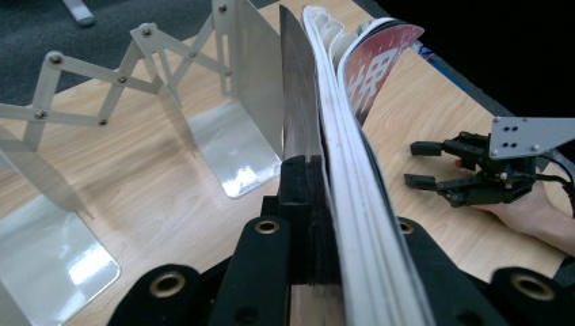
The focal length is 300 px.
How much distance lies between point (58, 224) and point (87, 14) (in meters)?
1.335

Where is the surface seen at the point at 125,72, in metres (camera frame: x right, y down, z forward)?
(-0.165, -0.092, 0.297)

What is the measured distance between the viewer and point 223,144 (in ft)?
1.298

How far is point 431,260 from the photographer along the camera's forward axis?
0.062 m

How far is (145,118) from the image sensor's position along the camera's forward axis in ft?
1.306

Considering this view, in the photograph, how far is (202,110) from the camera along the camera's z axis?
0.415 meters

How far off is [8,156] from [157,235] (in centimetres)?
16.3

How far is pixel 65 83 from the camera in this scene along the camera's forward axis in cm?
109.0

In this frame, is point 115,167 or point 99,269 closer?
point 99,269

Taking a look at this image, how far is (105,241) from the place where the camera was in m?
0.323

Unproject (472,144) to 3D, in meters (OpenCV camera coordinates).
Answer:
(0.239, -0.025, 0.379)

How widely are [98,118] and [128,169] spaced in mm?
72

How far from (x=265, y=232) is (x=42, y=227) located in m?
0.364

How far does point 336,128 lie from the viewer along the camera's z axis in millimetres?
81

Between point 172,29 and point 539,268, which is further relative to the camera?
point 172,29

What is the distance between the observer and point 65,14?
50.61 inches

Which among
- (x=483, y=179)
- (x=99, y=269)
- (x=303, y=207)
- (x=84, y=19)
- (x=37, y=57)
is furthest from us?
(x=84, y=19)

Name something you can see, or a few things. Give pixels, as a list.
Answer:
- magazine [332, 136]
